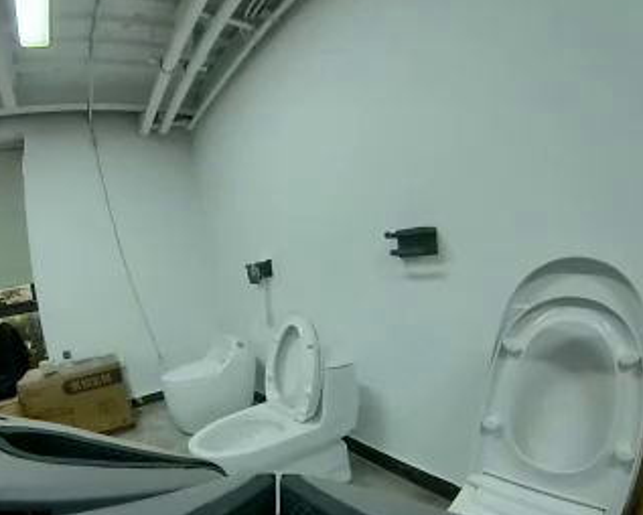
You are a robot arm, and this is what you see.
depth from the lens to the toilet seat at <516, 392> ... 0.6 m
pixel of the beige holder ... no beige holder in view
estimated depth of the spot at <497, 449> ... 0.6 m
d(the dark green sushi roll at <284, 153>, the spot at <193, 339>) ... dark green sushi roll not found
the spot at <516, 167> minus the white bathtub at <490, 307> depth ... not found
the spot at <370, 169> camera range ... 1.4 m
